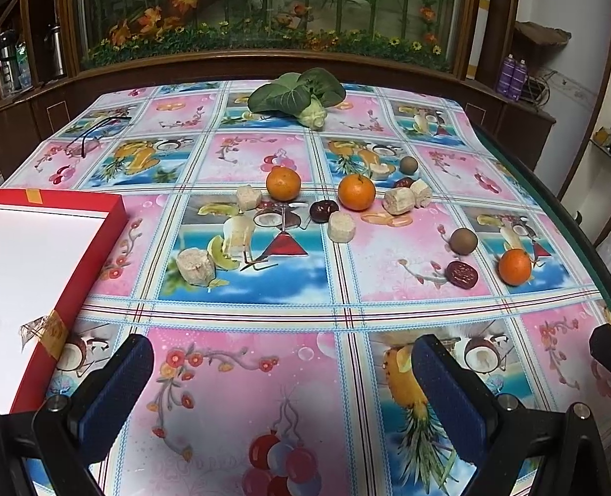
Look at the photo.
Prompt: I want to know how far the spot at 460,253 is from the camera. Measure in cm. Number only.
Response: 26.0

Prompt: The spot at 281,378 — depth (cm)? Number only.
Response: 16.9

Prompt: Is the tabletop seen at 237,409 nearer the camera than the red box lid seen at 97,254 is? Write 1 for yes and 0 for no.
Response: 1

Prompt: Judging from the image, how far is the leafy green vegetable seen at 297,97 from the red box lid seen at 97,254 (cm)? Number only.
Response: 33.7

